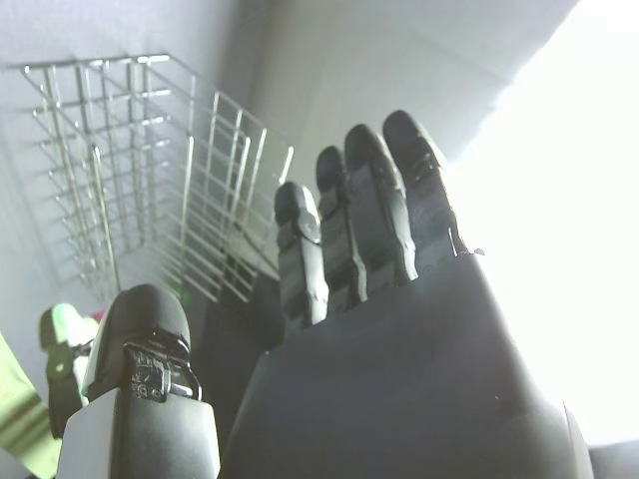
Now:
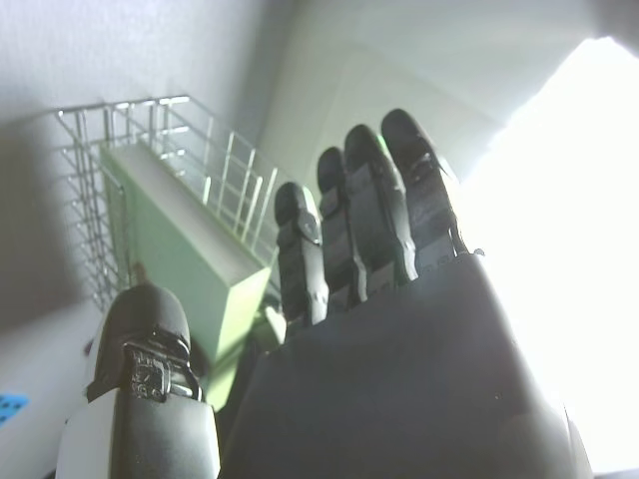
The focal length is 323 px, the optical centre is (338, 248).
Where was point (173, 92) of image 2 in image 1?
[151, 49]
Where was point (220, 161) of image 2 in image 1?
[205, 124]
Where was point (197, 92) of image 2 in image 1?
[177, 49]
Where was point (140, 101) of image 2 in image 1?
[115, 58]
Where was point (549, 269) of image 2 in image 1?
[552, 237]
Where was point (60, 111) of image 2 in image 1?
[26, 67]
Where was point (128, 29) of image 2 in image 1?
out of view
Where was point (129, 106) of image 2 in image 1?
[103, 63]
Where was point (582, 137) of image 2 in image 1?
[590, 94]
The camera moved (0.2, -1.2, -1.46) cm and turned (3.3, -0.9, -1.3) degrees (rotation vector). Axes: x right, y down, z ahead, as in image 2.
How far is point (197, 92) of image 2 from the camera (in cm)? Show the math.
Same point in image 1: (177, 49)
Lens distortion: small
With the camera's turn undone = (177, 49) rotated by (-3.3, 0.9, 1.3) degrees = (193, 72)
Shift in y = 72 − 92 = -20 px
Pixels from centre = 72 − 248 = -176 px
Depth = (focal length × move down − pixels from centre × move ahead) / shift = (323 × (-1.2) − (-176) × (-1.46)) / (-20) = (-387.6 − 256.96) / (-20) = -644.56 / (-20) = 32.2 cm
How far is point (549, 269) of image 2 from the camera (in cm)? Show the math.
Same point in image 1: (552, 237)
Lens distortion: small
With the camera's turn undone = (552, 237) rotated by (-3.3, 0.9, 1.3) degrees = (559, 261)
Shift in x = 559 − 549 = 10 px
Pixels from centre = 559 − 338 = 221 px
Depth = (focal length × move right − pixels from centre × move ahead) / shift = (323 × 0.2 − 221 × (-1.46)) / 10 = (64.6 − (-322.66)) / 10 = 387.26 / 10 = 38.7 cm
